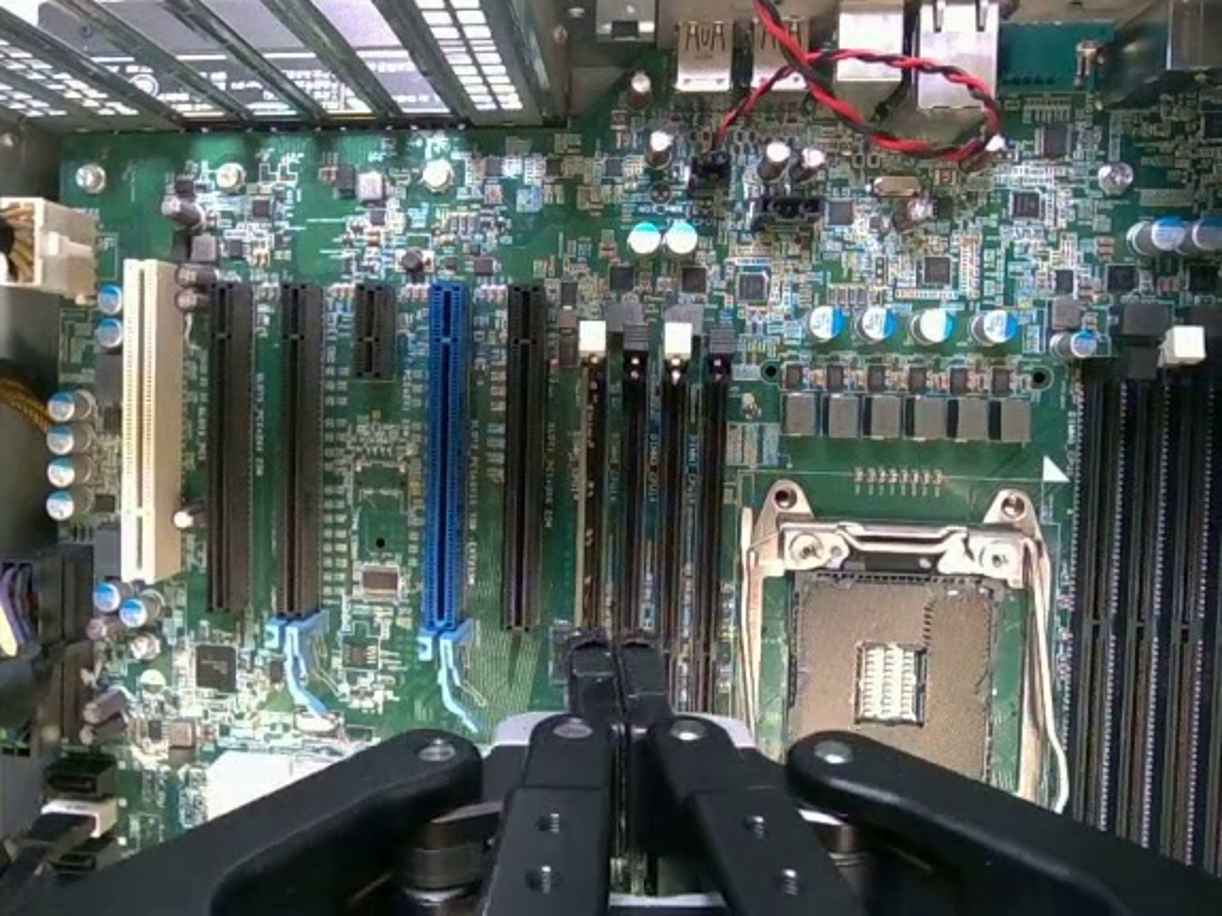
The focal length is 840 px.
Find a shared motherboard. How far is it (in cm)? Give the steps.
Location: (426, 404)
Opposite edges: (54, 465), (1083, 426)
Size in pixels = √((1083 − 54)² + (465 − 426)²) = 1030 px
True size ≈ 27.0 cm
Distance from the camera = focal length × true size / size in pixels = 840 × 27.0 / 1030 = 22.0 cm
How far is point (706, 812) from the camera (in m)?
0.087
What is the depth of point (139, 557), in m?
0.221
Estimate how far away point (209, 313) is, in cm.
22.2
